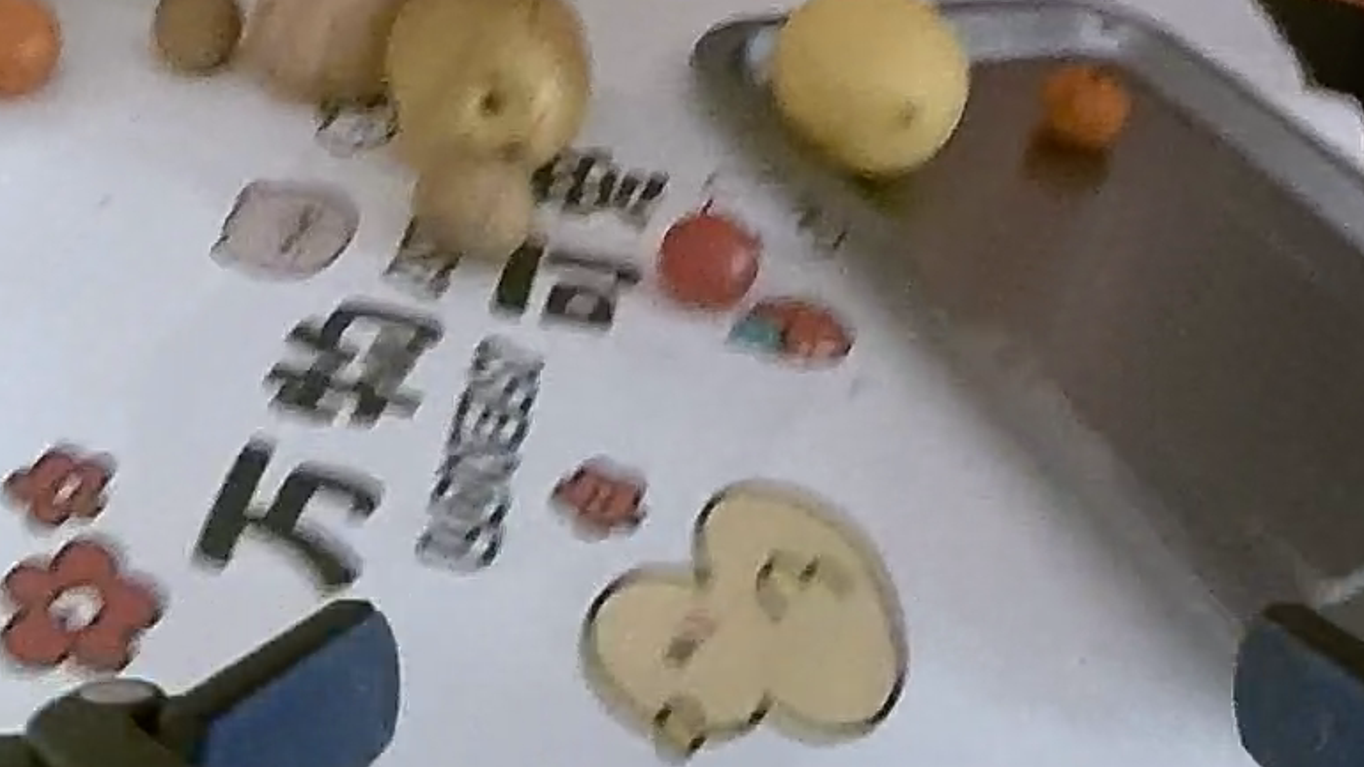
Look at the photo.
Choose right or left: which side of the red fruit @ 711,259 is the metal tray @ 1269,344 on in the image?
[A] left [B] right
[B]
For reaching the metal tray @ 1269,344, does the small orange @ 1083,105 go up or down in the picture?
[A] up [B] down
[B]
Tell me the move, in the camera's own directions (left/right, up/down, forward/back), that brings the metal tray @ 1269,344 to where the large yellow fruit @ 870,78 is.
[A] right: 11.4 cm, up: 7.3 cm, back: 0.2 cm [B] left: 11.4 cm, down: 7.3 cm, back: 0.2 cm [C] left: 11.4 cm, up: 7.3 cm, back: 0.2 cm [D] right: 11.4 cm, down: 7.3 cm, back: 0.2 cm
[C]
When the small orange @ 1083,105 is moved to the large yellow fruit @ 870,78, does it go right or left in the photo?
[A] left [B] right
[A]
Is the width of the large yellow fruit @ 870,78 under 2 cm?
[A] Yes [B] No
[B]
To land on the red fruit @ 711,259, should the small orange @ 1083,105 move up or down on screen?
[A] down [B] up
[A]
